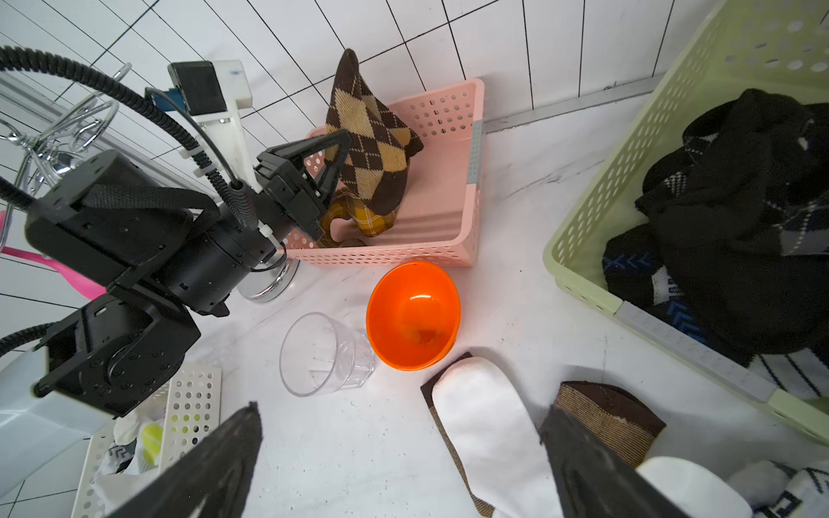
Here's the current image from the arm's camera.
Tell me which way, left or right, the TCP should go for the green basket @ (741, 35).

Right, that's it.

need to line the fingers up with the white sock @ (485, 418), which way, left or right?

Looks like right.

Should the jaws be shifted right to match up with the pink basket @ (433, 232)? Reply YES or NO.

YES.

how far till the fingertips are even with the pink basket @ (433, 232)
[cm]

31.3 centimeters forward.

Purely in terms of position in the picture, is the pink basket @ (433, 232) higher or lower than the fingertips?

The pink basket @ (433, 232) is higher in the picture.

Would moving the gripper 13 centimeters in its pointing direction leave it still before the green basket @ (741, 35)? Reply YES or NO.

YES.

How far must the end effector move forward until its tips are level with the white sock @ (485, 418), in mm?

About 132 millimeters, forward only.

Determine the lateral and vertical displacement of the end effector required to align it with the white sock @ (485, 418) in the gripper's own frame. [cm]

Shift 8.1 centimeters right and 17.6 centimeters down.

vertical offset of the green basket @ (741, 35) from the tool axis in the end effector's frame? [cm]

Move 14.1 centimeters up.

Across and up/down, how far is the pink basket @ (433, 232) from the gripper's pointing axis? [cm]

It's 3.9 centimeters right and 6.2 centimeters down.

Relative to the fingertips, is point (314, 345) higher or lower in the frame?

In the frame, point (314, 345) appears higher than the fingertips.

